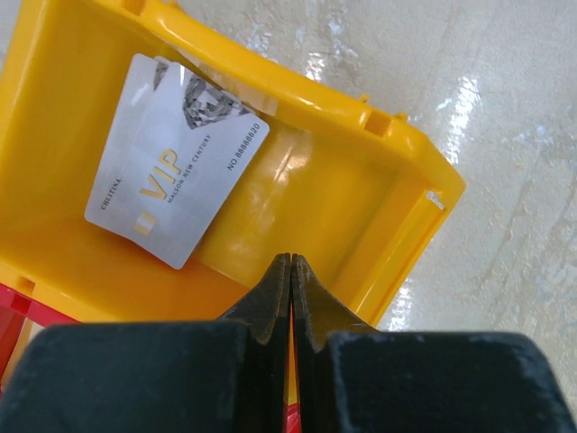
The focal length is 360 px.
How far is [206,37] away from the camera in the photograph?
0.375ft

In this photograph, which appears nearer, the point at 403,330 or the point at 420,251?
the point at 420,251

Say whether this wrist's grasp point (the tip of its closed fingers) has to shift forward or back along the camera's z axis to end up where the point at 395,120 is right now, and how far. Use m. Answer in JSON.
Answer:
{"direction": "back", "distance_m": 0.034}

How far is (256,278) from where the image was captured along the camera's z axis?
208 millimetres

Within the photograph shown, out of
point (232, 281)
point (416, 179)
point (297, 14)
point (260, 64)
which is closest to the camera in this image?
point (260, 64)

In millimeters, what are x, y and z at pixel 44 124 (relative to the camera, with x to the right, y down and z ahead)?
(-97, -38, 136)

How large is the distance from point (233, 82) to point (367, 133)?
52 millimetres

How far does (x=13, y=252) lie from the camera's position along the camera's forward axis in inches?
5.38

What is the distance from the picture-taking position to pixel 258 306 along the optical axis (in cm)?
9.1

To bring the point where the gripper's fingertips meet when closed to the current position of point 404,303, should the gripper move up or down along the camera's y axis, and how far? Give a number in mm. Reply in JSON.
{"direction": "down", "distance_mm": 30}

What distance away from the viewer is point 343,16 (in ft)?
0.59

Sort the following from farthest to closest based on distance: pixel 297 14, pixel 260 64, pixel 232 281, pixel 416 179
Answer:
1. pixel 232 281
2. pixel 297 14
3. pixel 416 179
4. pixel 260 64

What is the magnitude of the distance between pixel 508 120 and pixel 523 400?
19.5 centimetres

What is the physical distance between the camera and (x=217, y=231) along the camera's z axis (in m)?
0.20

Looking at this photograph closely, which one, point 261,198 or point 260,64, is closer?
point 260,64

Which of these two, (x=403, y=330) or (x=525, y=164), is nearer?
(x=525, y=164)

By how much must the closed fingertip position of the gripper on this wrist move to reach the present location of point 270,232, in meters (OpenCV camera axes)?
(-0.013, -0.012, 0.054)

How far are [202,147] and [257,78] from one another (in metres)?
0.06

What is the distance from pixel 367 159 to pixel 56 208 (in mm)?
154

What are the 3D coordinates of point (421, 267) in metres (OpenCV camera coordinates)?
(0.073, 0.026, 0.205)

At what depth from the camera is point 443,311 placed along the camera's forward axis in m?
0.21

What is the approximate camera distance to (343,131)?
0.13 metres

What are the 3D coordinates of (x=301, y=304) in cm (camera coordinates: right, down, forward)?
(0.2, 2.1, 9.2)

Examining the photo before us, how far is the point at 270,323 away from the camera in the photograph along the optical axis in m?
0.08

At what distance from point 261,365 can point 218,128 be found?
5.39 inches

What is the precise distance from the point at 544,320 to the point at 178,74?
240 mm

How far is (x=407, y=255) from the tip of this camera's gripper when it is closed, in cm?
5.6
